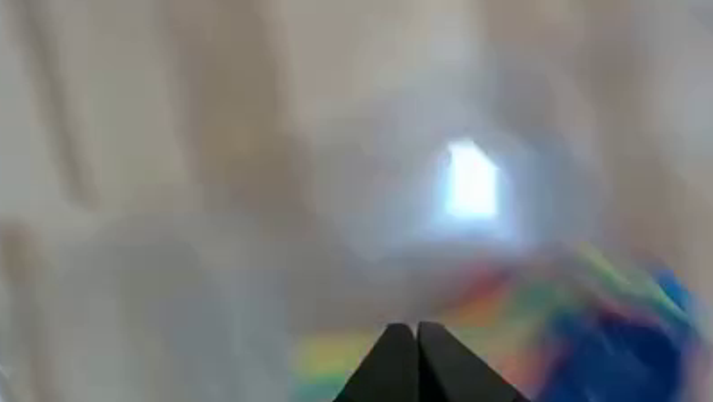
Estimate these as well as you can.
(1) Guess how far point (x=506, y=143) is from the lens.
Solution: 25.9 cm.
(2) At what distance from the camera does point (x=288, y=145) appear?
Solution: 25.1 cm.
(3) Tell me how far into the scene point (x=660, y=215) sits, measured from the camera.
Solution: 26.4 cm.
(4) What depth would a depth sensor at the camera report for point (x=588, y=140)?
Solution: 26.3 cm.
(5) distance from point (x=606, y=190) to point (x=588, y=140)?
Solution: 2.4 cm.
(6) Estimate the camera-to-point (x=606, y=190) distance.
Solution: 26.3 cm.
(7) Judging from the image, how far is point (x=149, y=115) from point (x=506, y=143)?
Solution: 15.4 cm.
